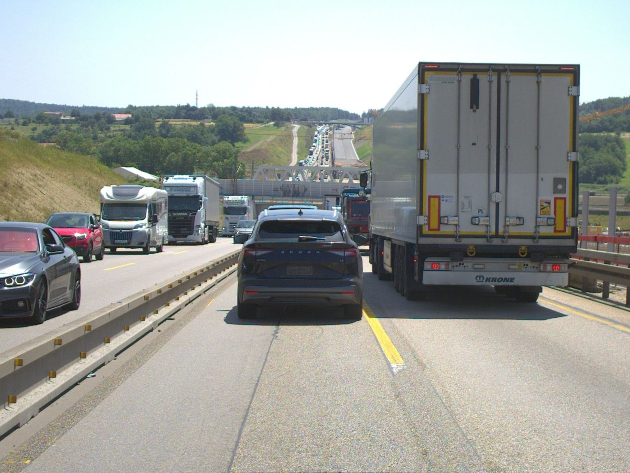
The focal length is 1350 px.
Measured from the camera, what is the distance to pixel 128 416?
33.1ft

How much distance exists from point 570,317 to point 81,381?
36.5ft

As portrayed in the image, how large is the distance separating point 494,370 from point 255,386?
8.92 feet

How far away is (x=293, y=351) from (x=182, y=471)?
22.5 feet

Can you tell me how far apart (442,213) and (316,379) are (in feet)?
30.1

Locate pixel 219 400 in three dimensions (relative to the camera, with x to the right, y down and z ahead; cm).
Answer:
(-77, 131, 1089)

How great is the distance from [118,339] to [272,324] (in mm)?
5098

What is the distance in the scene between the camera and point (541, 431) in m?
9.66

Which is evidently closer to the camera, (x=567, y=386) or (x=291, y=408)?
(x=291, y=408)

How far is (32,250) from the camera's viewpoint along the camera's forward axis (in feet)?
71.5

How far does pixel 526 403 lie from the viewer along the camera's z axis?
1106cm

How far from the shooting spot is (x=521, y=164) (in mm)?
21188

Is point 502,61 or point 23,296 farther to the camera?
point 502,61

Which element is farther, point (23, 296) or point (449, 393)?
point (23, 296)

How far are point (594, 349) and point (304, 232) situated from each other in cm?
456

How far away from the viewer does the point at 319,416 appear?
10154mm

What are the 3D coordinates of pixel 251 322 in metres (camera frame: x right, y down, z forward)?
(-0.90, 1.20, 19.04)

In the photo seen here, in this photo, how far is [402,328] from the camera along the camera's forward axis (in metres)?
18.3

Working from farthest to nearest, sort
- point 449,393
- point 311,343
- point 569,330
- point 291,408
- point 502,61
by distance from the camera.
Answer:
point 502,61 > point 569,330 > point 311,343 > point 449,393 > point 291,408

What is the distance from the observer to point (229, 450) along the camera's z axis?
875cm

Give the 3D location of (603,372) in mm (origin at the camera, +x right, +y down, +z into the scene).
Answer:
(2843, 1329, 13298)

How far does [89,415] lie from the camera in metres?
10.2

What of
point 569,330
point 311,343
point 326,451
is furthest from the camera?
point 569,330
